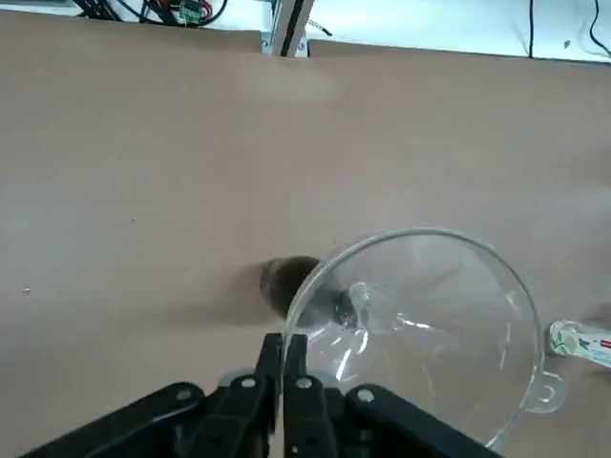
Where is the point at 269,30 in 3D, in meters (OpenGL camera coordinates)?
(-0.061, 0.332, -0.598)

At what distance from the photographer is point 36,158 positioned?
0.51m

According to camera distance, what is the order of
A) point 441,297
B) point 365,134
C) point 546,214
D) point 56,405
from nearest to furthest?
1. point 441,297
2. point 56,405
3. point 365,134
4. point 546,214

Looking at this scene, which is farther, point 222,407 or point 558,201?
point 558,201

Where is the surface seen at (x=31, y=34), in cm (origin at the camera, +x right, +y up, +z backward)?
(-39.0, 28.3, -52.2)

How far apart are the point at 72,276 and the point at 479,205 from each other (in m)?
0.66

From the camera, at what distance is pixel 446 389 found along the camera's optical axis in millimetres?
188

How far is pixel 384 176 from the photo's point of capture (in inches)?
24.47

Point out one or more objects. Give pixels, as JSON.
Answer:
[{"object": "clear funnel", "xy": [420, 325]}]

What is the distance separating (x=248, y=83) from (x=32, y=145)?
32.0 cm

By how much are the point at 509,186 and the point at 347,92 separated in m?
0.34

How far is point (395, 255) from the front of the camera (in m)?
0.18

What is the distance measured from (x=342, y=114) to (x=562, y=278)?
50.8cm

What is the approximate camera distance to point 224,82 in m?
0.58

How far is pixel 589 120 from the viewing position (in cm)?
72.3

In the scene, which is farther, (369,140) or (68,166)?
(369,140)

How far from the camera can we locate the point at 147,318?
1.731 feet

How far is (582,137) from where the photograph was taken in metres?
0.72
